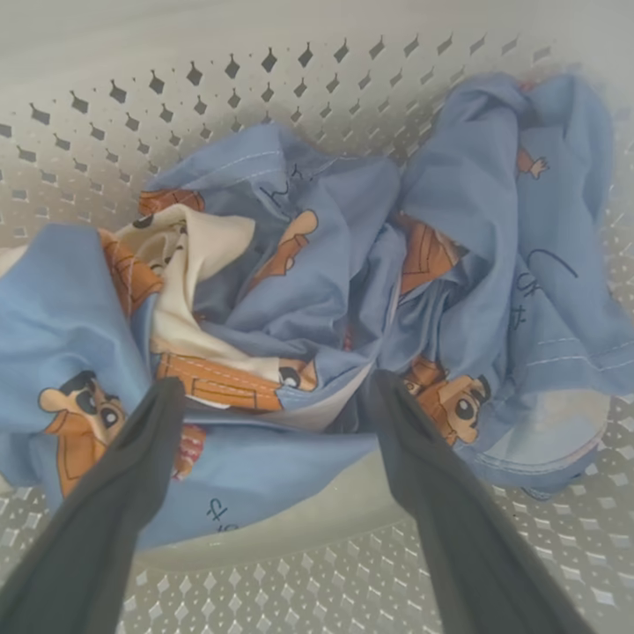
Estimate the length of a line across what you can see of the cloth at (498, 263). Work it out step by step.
Actual span ≈ 17.2 cm
Edges: (471, 79), (531, 486)
Apparent span = √((531 - 471)² + (486 - 79)²) = 411 px
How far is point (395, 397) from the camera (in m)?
0.09
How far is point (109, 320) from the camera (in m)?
0.13
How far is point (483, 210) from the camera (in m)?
0.15
